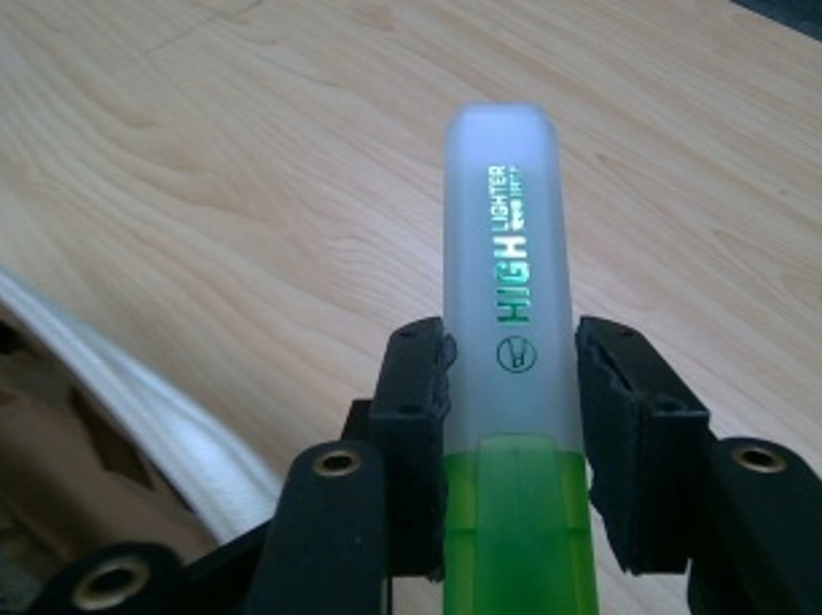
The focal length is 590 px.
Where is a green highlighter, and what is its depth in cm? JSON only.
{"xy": [519, 600], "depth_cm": 6.9}
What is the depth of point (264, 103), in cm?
35.1
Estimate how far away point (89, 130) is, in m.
0.342
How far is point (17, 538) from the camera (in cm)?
21.4
